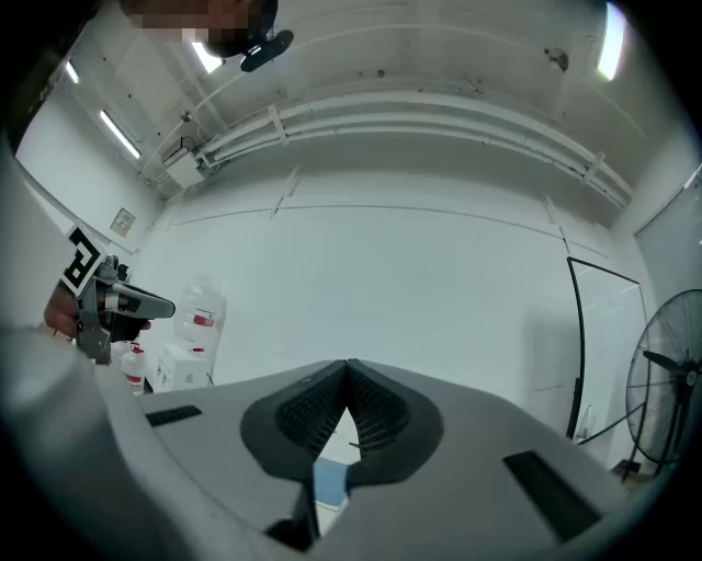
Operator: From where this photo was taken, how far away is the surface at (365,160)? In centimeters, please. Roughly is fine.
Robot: 148 cm
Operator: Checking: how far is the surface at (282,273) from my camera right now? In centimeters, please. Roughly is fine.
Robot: 108 cm
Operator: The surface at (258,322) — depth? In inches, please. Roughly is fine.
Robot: 38 in
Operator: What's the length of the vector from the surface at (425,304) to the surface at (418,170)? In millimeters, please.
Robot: 1232 mm
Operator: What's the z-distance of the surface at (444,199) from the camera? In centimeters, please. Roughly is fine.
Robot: 107 cm
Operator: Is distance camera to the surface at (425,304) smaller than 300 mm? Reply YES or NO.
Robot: NO
